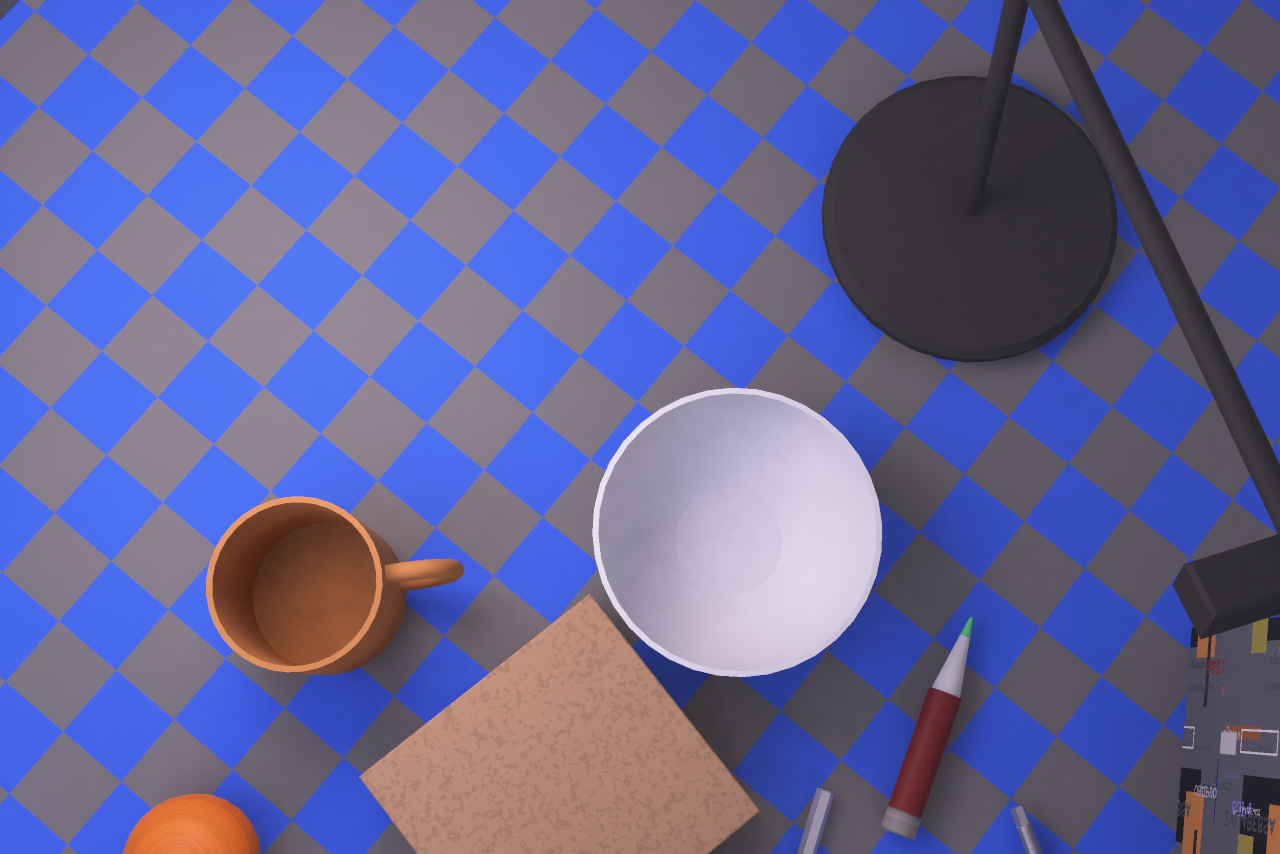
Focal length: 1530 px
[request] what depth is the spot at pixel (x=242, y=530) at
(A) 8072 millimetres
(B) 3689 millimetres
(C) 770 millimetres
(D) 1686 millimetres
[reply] (C) 770 millimetres
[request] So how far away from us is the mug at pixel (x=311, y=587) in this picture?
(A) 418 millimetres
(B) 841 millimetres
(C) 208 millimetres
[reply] (B) 841 millimetres
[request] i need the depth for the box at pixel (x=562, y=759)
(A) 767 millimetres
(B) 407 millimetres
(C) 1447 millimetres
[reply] (A) 767 millimetres
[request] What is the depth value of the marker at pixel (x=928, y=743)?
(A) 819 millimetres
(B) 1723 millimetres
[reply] (A) 819 millimetres
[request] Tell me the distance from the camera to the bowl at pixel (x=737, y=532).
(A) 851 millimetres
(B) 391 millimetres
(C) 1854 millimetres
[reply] (A) 851 millimetres
